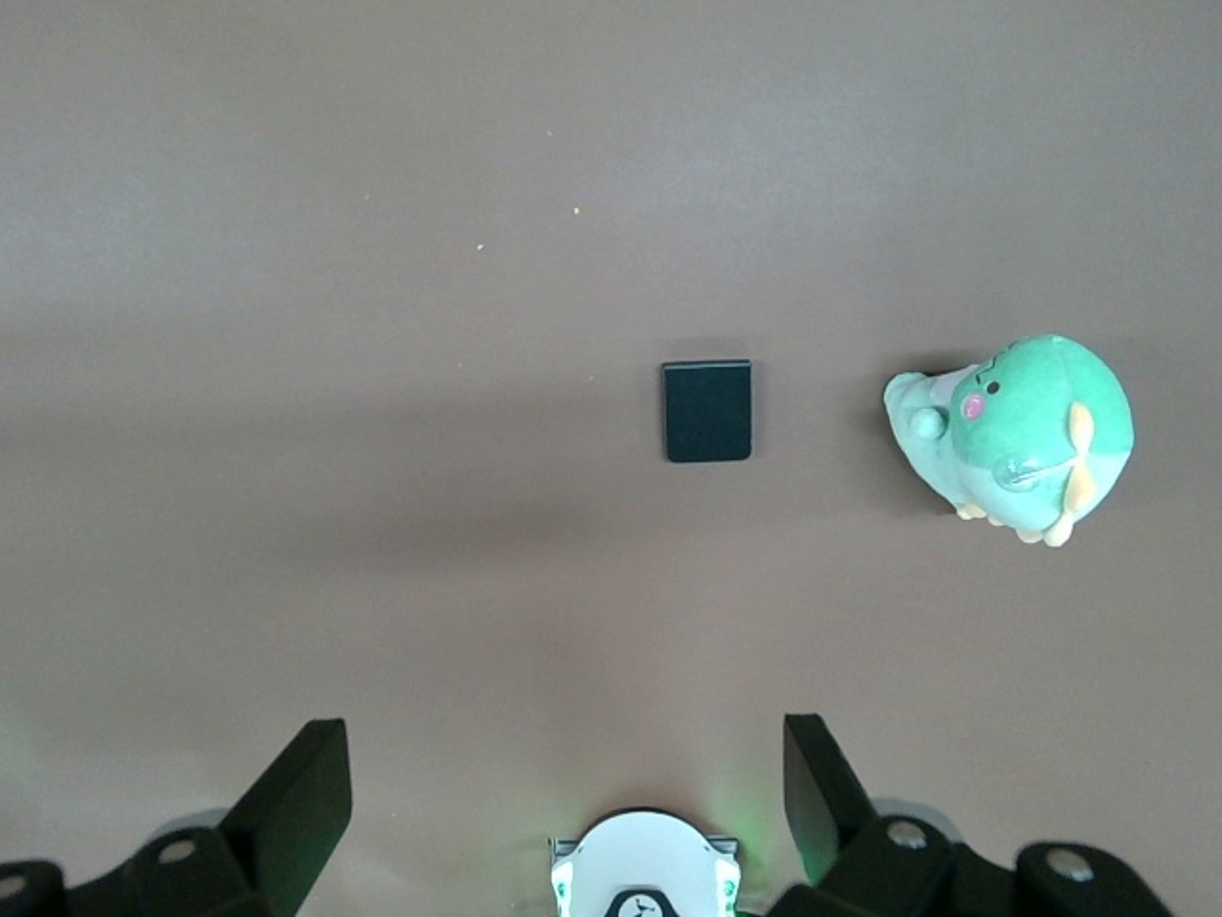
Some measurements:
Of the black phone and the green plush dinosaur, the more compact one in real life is the black phone.
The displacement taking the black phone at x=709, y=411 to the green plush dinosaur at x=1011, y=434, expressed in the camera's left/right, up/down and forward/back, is 164 millimeters to the right, 25 millimeters down and 162 millimeters back.
